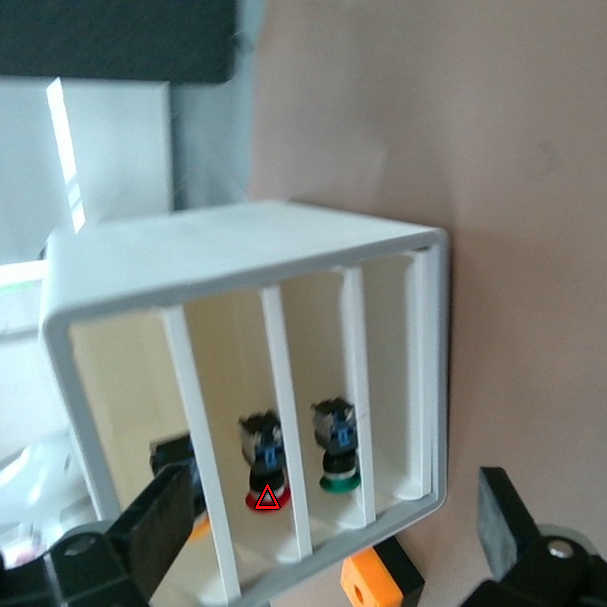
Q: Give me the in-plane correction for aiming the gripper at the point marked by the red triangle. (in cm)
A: Slide 7.1 centimeters to the left and 11.4 centimeters down.
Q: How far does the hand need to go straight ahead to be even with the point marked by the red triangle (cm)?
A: The point marked by the red triangle is 23.1 centimeters ahead.
